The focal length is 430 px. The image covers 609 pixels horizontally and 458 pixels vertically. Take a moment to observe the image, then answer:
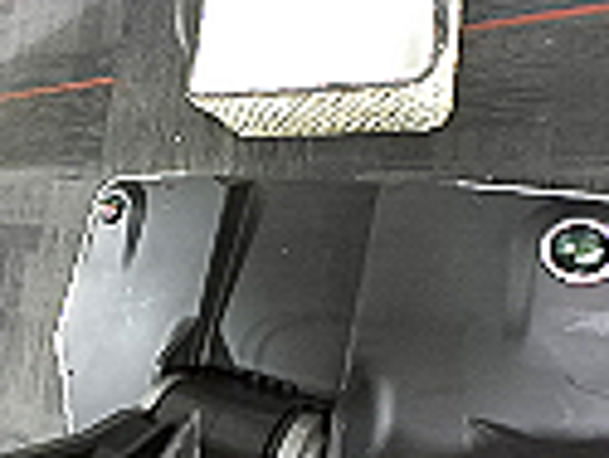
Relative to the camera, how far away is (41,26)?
44.43 inches

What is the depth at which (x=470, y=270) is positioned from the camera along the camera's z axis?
15.68 inches

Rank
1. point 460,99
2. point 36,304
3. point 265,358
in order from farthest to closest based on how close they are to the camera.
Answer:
point 36,304 → point 460,99 → point 265,358

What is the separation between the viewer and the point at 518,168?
0.658 metres

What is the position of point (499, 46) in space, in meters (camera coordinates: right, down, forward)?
(0.299, -0.283, 0.691)

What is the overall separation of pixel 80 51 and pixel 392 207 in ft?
3.323

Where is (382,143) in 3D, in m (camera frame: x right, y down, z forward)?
(0.130, -0.144, 0.738)

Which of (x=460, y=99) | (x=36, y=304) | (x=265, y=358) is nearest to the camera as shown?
(x=265, y=358)

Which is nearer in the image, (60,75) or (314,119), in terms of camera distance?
(314,119)

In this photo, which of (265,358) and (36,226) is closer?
(265,358)

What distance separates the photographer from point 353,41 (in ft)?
2.483

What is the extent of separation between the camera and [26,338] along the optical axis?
99.5 cm

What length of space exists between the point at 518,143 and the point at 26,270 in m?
1.117

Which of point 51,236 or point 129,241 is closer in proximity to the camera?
point 129,241

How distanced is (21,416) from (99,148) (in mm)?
685

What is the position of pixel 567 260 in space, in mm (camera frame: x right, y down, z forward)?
(211, 26, 366)

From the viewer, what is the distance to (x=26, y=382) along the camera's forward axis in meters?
0.978

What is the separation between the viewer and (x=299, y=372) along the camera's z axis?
0.463 meters

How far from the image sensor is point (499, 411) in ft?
1.209

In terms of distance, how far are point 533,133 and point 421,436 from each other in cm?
48.1

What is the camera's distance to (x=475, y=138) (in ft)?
2.248

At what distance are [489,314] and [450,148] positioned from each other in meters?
0.377

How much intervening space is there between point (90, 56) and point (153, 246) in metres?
0.763
